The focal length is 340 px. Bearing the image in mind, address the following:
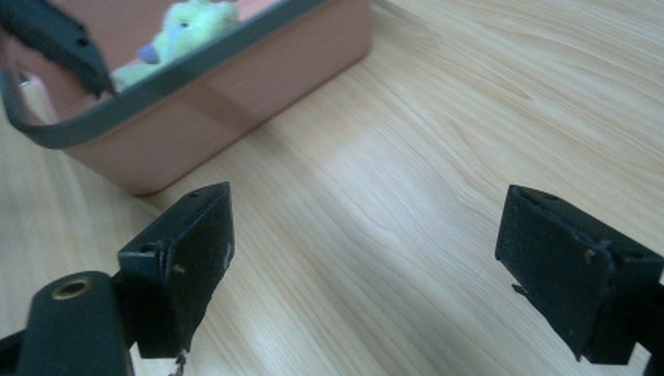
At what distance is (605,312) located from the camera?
63 millimetres

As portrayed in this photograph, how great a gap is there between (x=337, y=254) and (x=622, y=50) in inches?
10.85

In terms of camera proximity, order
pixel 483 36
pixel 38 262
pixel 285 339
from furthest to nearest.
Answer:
pixel 483 36 > pixel 38 262 > pixel 285 339

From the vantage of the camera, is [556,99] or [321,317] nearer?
[321,317]

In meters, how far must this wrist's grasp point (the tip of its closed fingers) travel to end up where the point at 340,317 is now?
0.108

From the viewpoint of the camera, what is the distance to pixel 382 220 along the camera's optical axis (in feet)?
0.731

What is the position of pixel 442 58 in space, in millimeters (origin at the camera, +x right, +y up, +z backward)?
(95, 110, -290)

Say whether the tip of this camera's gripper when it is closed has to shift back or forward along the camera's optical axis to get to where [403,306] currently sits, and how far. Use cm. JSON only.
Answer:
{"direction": "forward", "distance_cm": 8.2}

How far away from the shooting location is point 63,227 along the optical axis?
255mm

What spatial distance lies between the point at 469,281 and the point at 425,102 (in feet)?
0.464

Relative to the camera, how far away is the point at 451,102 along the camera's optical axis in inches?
10.41

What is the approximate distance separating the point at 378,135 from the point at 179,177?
15.6 cm

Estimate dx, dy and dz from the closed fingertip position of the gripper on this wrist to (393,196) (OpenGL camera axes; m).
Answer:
(0.033, 0.000, -0.118)

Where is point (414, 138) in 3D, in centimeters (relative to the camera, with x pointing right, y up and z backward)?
(6.1, 3.6, -25.2)

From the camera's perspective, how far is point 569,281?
7.0 centimetres

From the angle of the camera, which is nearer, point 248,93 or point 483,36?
point 248,93

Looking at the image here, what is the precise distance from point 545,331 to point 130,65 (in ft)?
1.353

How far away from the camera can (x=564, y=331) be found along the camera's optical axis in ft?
0.236

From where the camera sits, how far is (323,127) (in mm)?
271

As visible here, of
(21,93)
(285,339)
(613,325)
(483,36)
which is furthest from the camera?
(483,36)

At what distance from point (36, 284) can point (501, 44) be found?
1.318 ft

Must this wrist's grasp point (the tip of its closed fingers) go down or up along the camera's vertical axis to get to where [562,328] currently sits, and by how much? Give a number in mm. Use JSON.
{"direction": "down", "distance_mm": 24}

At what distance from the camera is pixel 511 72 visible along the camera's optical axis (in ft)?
0.890

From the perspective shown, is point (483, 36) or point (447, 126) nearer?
point (447, 126)

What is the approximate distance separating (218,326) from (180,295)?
15.5 cm

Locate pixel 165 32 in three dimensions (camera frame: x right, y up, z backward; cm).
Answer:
(-14.3, 13.4, -29.2)

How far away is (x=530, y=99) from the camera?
255 millimetres
